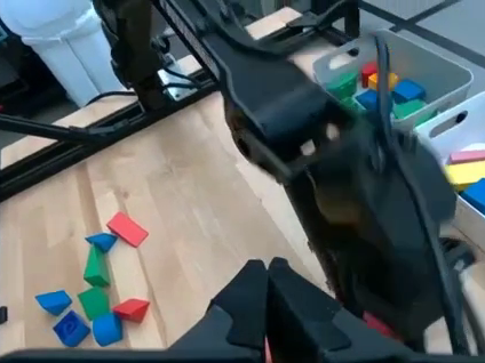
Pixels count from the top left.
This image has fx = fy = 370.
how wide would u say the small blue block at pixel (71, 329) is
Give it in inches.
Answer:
1.4in
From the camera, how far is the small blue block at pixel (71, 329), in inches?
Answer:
18.4in
